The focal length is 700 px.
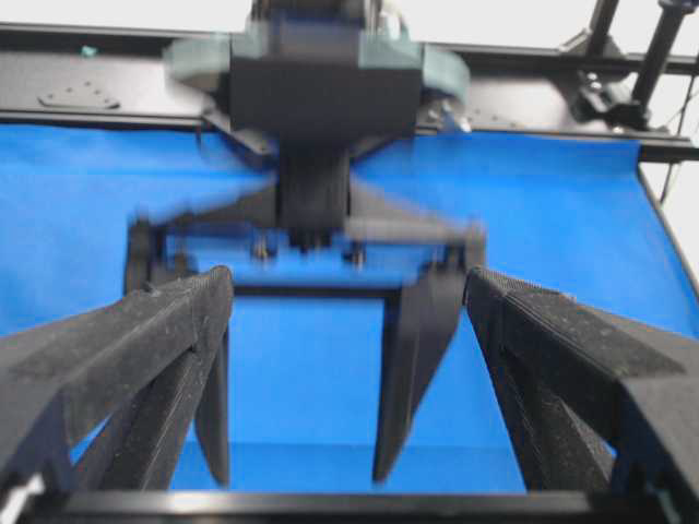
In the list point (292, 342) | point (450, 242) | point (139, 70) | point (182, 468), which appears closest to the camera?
point (450, 242)

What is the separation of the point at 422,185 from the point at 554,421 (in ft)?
1.51

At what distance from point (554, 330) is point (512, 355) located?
0.087ft

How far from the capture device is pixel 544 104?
0.68m

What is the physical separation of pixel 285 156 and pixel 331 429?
0.705ft

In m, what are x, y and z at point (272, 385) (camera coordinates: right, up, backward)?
(-0.040, -0.080, -0.433)

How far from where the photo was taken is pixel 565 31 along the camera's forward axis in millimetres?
787

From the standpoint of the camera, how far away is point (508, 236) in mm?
545

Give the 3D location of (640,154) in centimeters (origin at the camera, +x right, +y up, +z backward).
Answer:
(27.4, 9.3, -62.6)

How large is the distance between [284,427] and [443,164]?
0.29 metres

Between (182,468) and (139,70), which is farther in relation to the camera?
(139,70)

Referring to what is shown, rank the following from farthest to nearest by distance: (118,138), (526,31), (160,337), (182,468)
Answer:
(526,31), (118,138), (182,468), (160,337)

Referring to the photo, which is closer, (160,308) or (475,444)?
(160,308)

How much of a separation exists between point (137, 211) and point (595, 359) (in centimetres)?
48.0

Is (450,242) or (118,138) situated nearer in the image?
(450,242)

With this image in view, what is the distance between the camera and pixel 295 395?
0.43 metres

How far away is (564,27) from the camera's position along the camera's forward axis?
0.80m

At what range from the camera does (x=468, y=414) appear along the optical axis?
427 millimetres

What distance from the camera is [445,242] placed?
0.26 meters

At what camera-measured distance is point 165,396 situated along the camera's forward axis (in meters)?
0.14

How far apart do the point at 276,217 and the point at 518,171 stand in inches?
15.52

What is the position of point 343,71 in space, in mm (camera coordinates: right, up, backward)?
(2, 55, -204)

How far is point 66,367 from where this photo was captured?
0.10 metres
